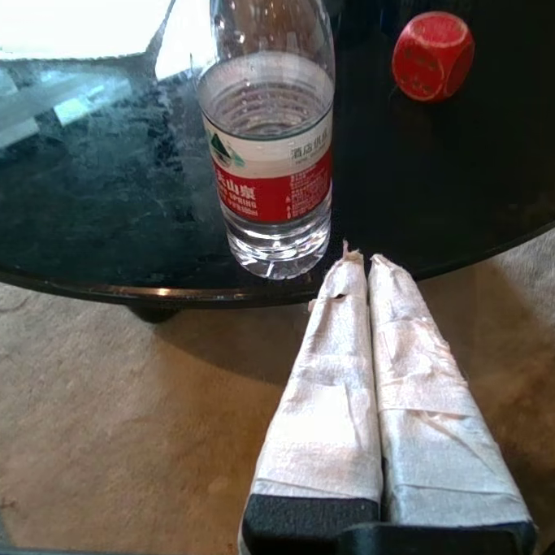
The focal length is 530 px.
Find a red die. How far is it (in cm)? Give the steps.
Position in the image: (431, 62)
Endpoints: (398, 39), (466, 73)
Apparent size = √((466 − 398)² + (73 − 39)²) = 76 px
Actual size ≈ 6.2 cm
Depth = focal length × actual size ÷ apparent size = 530 × 6.2 ÷ 76 = 43.2 cm
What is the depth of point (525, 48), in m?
0.477
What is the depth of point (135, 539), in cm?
66.6
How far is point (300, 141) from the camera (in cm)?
24.1
